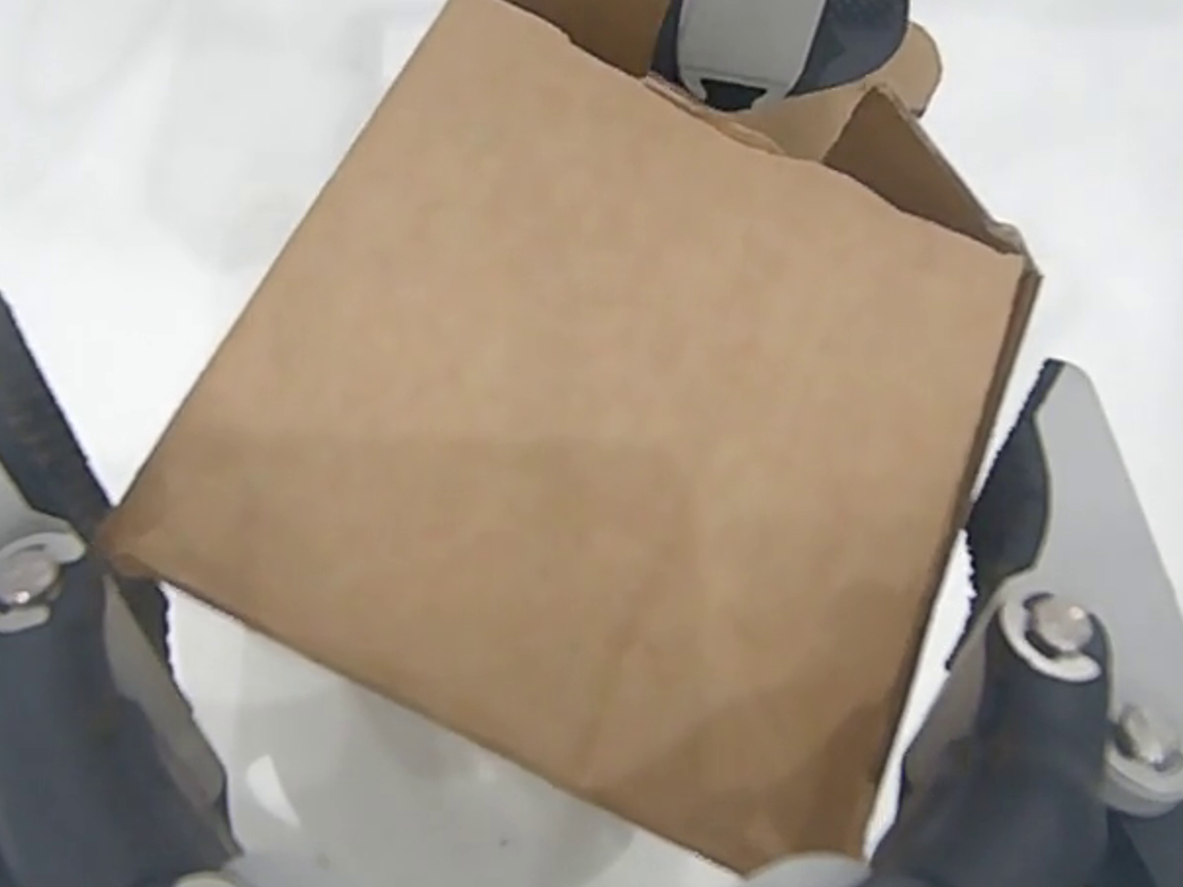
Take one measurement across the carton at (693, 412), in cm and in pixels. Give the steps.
Actual size ~ 8.2 cm
Endpoints: (308, 215), (946, 542)
Size in pixels = sqrt((946 - 308)**2 + (542 - 215)**2) = 717 px
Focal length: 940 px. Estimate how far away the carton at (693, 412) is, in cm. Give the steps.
Distance = focal length * actual size / size in pixels = 940 * 8.2 / 717 = 10.8 cm
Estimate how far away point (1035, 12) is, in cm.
24.0
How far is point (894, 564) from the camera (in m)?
0.10
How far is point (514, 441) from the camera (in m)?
0.10
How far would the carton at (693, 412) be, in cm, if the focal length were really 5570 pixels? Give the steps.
Distance = focal length * actual size / size in pixels = 5570 * 8.2 / 717 = 63.7 cm
